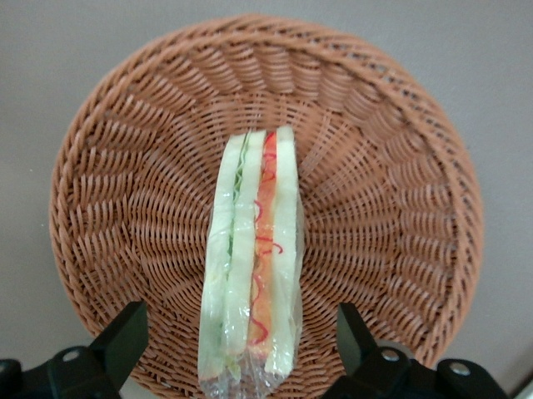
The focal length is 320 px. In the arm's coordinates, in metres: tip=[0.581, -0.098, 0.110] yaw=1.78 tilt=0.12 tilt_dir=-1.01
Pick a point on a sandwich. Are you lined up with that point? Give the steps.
Sandwich: at (252, 266)
Going straight down, the gripper lands at: (244, 307)
Error right in the image ~ 0.003 m
Error up in the image ~ 0.018 m
Image right, in the arm's axes = (cos(yaw), sin(yaw)) = (cos(1.78), sin(1.78)) = (-0.208, 0.978)
Image up, in the arm's axes = (-sin(yaw), cos(yaw)) = (-0.978, -0.208)
Move = error right * image right + error up * image up = 0.003 * (-0.208, 0.978) + 0.018 * (-0.978, -0.208) = (-0.018, -0.001) m
Goal = tip + move = (0.581, -0.098) + (-0.018, -0.001) = (0.563, -0.099) m
Length of the move = sqrt((-0.018)**2 + (-0.001)**2) = 0.018 m
Lined up (within 0.02 m)? 0.018 < 0.02, so yes
